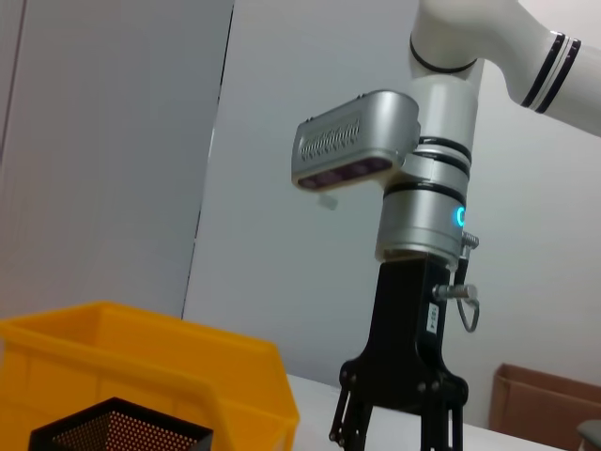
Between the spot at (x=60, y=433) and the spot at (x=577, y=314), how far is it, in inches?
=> 104
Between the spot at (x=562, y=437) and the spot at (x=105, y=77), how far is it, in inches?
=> 98
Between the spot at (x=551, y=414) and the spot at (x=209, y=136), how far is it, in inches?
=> 86
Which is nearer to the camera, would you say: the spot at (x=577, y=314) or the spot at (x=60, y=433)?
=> spot at (x=60, y=433)
